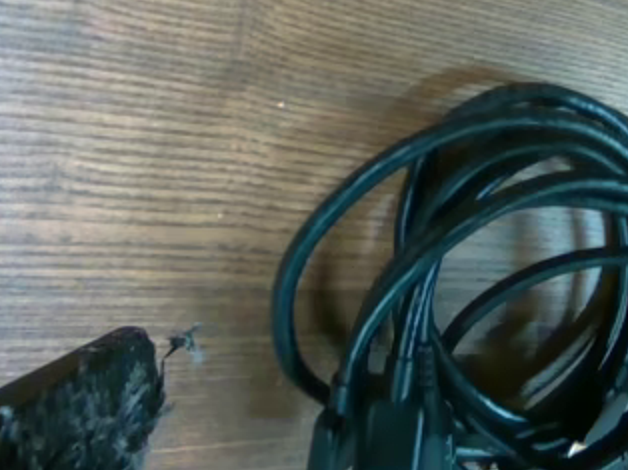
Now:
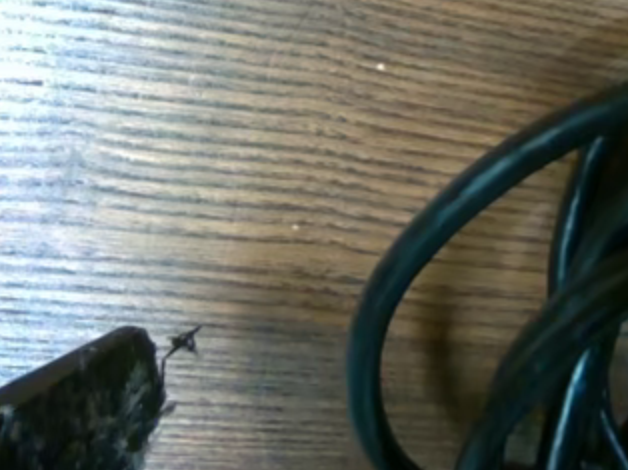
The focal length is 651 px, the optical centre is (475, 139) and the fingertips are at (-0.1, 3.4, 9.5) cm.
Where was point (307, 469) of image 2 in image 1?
[224, 389]
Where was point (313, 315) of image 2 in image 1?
[231, 276]
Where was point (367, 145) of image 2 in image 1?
[271, 157]
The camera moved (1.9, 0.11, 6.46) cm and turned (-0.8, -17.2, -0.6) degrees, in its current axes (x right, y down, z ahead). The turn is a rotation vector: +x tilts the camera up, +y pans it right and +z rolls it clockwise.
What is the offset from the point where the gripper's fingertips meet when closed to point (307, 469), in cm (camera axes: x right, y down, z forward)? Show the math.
In image 1: (224, 389)
Lens distortion: small
Without the rotation = (224, 389) rotated by (0.8, 17.2, 0.6) degrees = (429, 361)
Parallax in x = 429 - 307 = 122 px
Pixels from centre = 429 - 475 = -46 px
Depth = (focal length * move right - pixels from centre * move ahead) / parallax = (651 * 1.9 - (-46) * 6.46) / 122 = (1236.9 - (-297.16)) / 122 = 1534.06 / 122 = 12.6 cm
Right of the camera = (x - centre x) * depth / focal length = (307 - 475) * 12.6 / 651 = -3.3 cm
Down from the camera = (y - centre y) * depth / focal length = (469 - 139) * 12.6 / 651 = 6.4 cm
Offset = (right, down, depth) - fingertips = (-3.3, 6.4, 12.6) - (-0.1, 3.4, 9.5) = (-3.2, 3.0, 3.1) cm
If I closed now, would that point be between the fingertips? no
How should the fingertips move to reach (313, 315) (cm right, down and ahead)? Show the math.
In image 1: (231, 276)
Lens distortion: small
Without the rotation = (231, 276) rotated by (0.8, 17.2, 0.6) degrees = (436, 257)
Parallax in x = 436 - 313 = 123 px
Pixels from centre = 436 - 475 = -39 px
Depth = (focal length * move right - pixels from centre * move ahead) / parallax = (651 * 1.9 - (-39) * 6.46) / 123 = (1236.9 - (-251.94)) / 123 = 1488.84 / 123 = 12.1 cm
Right of the camera = (x - centre x) * depth / focal length = (313 - 475) * 12.1 / 651 = -3.0 cm
Down from the camera = (y - centre y) * depth / focal length = (315 - 139) * 12.1 / 651 = 3.3 cm
Offset = (right, down, depth) - fingertips = (-3.0, 3.3, 12.1) - (-0.1, 3.4, 9.5) = (-2.9, -0.1, 2.6) cm
If I closed now, would that point be between the fingertips? no
